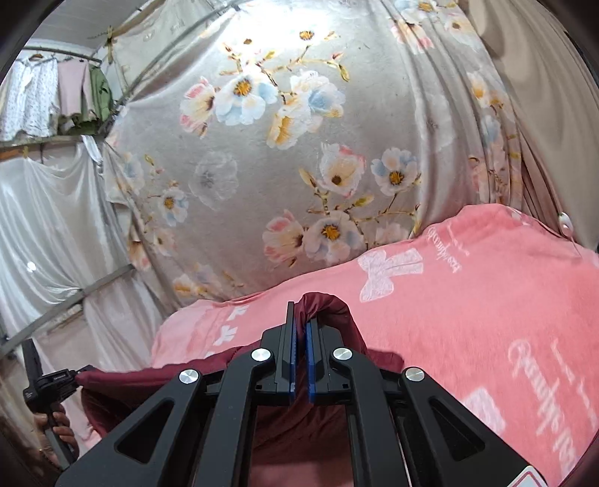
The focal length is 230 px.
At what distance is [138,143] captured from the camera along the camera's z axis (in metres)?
0.728

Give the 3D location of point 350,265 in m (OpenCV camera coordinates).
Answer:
(0.187, 0.051, 0.863)

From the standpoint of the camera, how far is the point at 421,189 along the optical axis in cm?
71.1

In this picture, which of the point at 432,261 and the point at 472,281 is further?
the point at 432,261

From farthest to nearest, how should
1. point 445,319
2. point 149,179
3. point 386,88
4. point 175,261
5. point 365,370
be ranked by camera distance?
point 175,261, point 149,179, point 386,88, point 445,319, point 365,370

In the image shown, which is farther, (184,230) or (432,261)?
(184,230)

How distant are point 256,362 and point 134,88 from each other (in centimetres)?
119.6

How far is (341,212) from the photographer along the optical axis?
804 mm

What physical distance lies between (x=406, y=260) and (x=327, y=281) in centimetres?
28.7

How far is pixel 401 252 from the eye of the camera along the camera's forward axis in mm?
766

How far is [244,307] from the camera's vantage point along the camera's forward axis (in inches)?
37.79

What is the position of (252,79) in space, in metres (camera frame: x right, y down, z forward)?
(-0.164, -0.583, 0.618)

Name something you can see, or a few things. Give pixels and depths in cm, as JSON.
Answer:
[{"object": "jacket", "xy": [330, 311], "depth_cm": 11.7}, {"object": "pink blanket", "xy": [467, 311], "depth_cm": 38.5}]

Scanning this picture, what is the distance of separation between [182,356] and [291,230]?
2.187 ft

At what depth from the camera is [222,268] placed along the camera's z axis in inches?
37.40

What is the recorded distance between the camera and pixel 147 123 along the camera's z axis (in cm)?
69.0

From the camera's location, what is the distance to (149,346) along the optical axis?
0.846 meters

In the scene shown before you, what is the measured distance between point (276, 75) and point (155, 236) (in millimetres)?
841
